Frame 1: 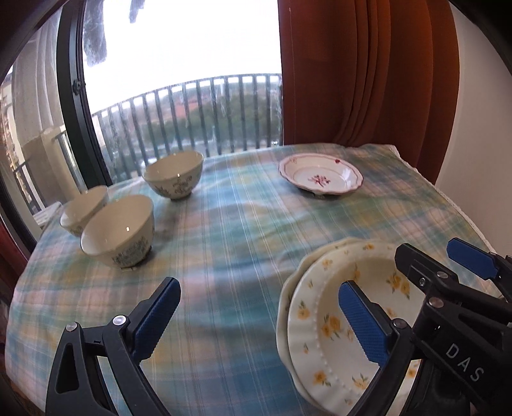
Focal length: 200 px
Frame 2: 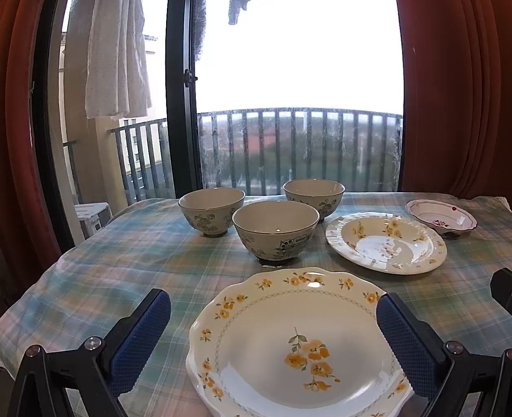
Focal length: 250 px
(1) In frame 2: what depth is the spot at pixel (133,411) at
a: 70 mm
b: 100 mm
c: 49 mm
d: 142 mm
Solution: d
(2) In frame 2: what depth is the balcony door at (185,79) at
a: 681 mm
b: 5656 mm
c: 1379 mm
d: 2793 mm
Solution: a
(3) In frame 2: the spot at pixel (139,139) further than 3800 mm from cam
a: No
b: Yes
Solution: a
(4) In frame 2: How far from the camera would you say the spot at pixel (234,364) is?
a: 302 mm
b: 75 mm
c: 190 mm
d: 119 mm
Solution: c
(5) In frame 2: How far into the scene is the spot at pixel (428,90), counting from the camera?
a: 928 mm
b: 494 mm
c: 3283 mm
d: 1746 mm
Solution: b
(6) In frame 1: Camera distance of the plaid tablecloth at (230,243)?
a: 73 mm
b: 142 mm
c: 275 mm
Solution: c
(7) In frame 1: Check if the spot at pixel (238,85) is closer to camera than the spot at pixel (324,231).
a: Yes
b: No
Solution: b
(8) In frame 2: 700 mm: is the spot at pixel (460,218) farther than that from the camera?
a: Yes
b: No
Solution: b
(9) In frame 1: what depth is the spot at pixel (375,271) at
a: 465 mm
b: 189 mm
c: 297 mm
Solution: b
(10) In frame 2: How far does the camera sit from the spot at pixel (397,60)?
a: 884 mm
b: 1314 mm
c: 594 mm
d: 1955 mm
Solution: c
